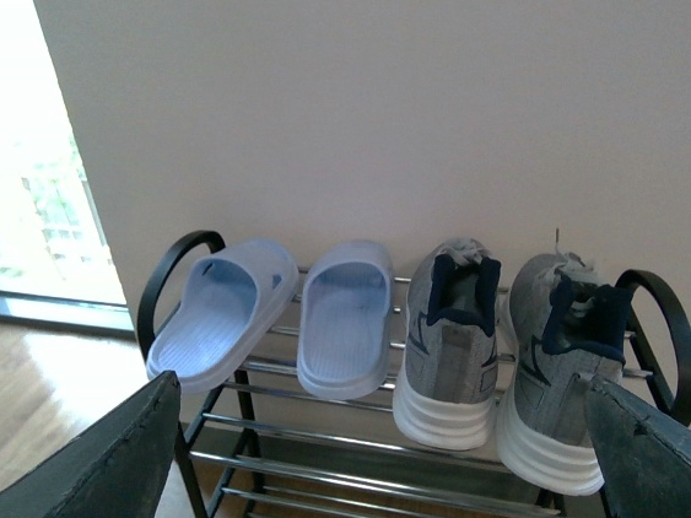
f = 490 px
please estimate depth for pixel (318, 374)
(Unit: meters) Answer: 0.422 m
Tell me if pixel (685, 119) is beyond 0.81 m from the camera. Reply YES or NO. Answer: NO
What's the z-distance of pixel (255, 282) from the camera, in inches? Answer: 17.8 in
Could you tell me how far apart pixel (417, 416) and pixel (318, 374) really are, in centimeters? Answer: 9.6 cm
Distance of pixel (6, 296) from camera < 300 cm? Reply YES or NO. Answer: YES
